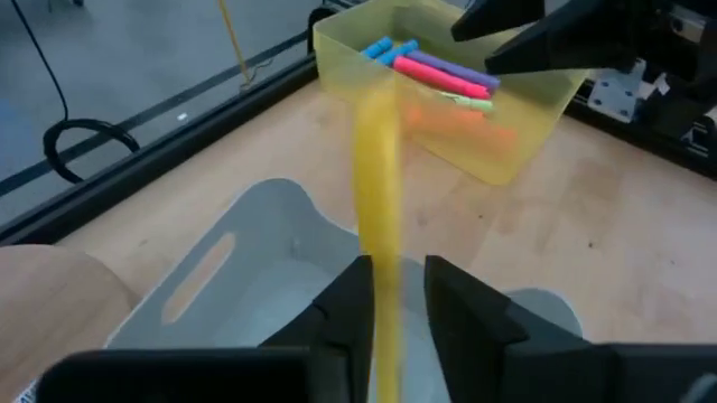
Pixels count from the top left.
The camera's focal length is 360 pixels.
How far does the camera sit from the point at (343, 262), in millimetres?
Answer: roughly 251 millimeters
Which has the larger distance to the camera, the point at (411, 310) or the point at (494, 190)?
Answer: the point at (494, 190)
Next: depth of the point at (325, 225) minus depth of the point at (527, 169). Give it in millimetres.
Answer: roughly -141 millimeters
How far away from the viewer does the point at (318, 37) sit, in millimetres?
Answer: roughly 364 millimeters
